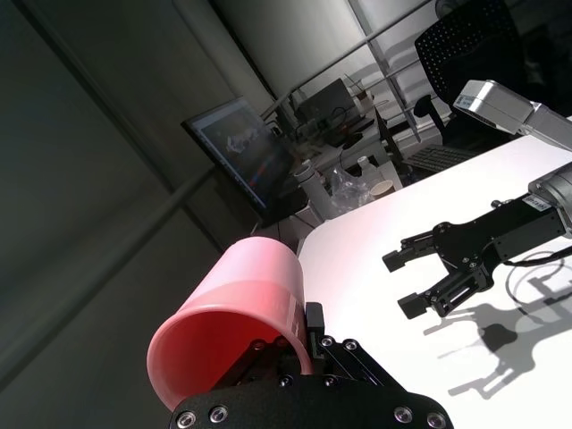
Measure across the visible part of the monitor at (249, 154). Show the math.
True size ≈ 35.7 cm
Edge pixels: (211, 110), (280, 189)
Apparent size = √((280 - 211)² + (189 - 110)²) = 105 px
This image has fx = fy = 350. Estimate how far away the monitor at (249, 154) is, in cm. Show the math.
Distance = focal length · true size / apparent size = 350 · 35.7 / 105 = 119.0 cm
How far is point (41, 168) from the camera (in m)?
0.944
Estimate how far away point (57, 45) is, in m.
1.190
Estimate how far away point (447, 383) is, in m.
0.342
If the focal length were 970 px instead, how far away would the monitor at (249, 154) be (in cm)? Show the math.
Distance = focal length · true size / apparent size = 970 · 35.7 / 105 = 329.8 cm
